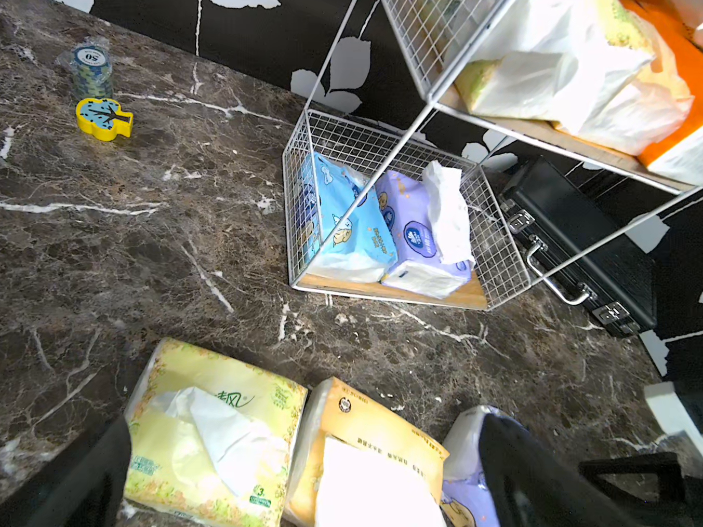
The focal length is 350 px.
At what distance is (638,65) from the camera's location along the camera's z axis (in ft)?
0.687

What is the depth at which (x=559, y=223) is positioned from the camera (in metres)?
0.646

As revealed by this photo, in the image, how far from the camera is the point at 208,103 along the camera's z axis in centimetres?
45.7

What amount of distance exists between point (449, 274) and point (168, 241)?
0.312 m

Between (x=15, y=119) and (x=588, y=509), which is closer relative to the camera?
(x=588, y=509)

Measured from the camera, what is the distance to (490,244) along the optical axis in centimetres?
63.1

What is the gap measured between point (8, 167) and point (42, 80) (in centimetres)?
12.7

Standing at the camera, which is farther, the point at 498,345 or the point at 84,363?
the point at 498,345

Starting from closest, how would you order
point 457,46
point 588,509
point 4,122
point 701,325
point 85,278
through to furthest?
point 588,509, point 457,46, point 85,278, point 4,122, point 701,325

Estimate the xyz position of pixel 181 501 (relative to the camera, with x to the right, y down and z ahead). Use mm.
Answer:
(-107, 139, 218)

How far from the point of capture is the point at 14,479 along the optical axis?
0.214 meters

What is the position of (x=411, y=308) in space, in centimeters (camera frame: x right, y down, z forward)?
(7.3, 5.2, 46.5)

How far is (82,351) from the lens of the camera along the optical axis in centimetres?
26.2

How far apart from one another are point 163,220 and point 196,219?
0.110 feet

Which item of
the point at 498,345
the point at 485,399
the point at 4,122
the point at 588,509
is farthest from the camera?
the point at 498,345

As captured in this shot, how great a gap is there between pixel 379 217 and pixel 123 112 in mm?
318

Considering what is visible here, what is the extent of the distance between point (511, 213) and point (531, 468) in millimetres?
630

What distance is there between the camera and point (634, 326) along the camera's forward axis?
63.5cm

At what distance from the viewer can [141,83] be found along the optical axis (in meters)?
0.413

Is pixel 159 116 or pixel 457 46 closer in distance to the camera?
pixel 457 46

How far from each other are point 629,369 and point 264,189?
0.650 m

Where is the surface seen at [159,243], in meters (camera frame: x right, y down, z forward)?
(-0.195, -0.020, 0.333)

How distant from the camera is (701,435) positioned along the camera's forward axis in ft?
0.997
